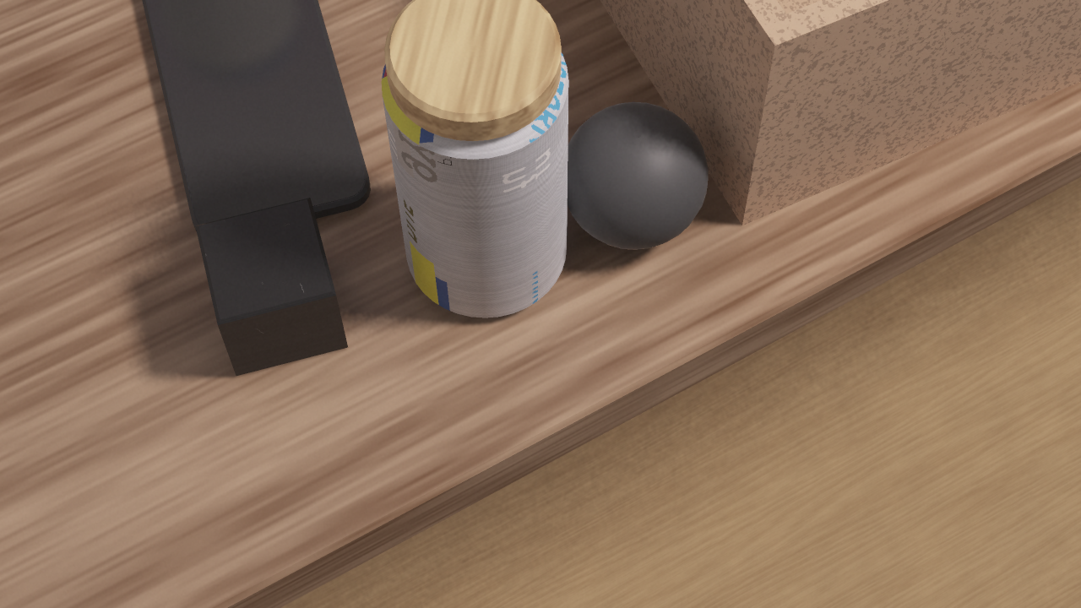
> Estimate how far from the lens the jar near (x=479, y=150) is. Give it in cm.
It's roughly 58.0 cm from the lens.
> If you measured straight from the spot at (x=516, y=233) to the cube near (x=271, y=286) with a ruler, what would you get? Give it in cm.
Around 9.4 cm, point to point.
> Which one is less deep in the scene, the ball near (x=635, y=176) or the spot at (x=811, y=403)?
The nearer one is the ball near (x=635, y=176).
> Which is closer: the spot at (x=127, y=65), the cube near (x=271, y=286)?
The cube near (x=271, y=286), by the look of it.
> Tell me the distance between the camera and the spot at (x=900, y=125). Give it in cm.
I'd say 69.6 cm.
